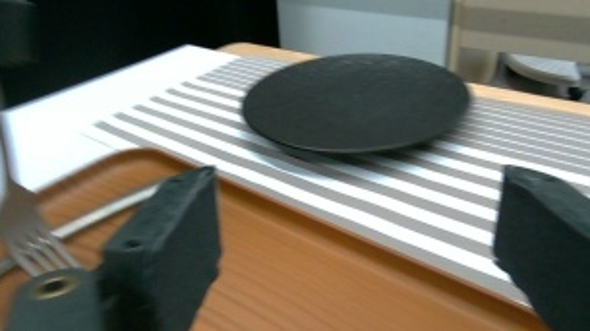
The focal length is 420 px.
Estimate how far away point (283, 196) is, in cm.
30.1
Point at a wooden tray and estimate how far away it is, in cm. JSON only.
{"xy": [333, 322], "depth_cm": 20.8}
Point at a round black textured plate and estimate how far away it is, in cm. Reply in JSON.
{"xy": [360, 103], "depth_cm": 40.3}
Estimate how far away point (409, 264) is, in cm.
22.4
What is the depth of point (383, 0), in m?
1.467
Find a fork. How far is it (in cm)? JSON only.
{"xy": [37, 250], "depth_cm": 25.1}
